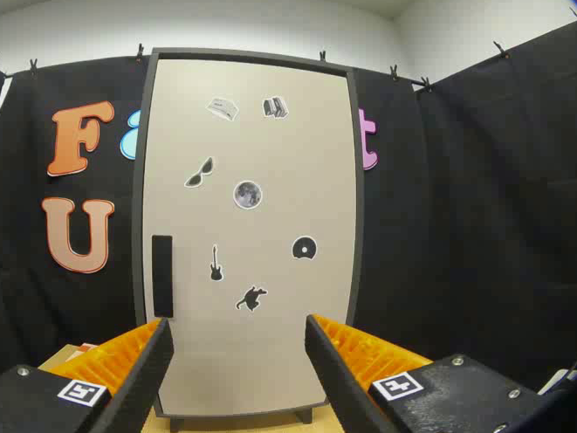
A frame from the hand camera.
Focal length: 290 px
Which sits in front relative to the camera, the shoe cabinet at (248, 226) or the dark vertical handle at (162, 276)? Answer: the dark vertical handle
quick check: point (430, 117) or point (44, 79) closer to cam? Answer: point (44, 79)
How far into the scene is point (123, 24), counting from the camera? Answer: 95 centimetres
